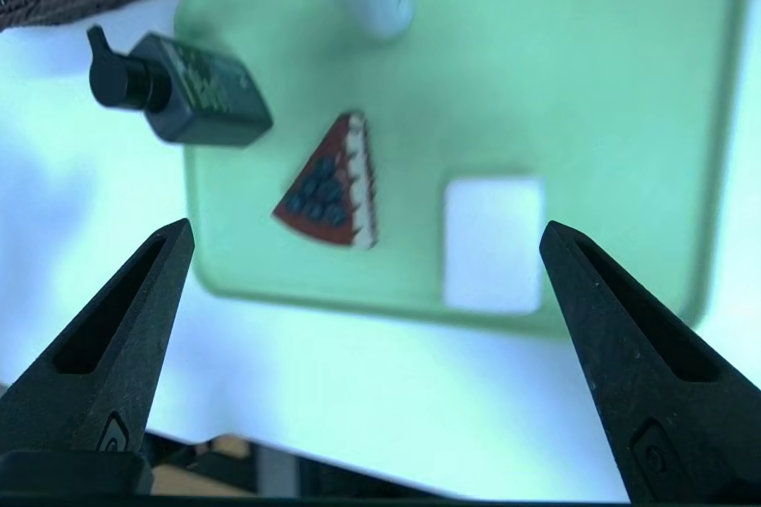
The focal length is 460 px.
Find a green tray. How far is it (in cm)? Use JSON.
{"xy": [567, 92], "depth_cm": 27.7}
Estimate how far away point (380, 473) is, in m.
0.385
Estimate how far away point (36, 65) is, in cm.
49.0
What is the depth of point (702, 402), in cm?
6.8
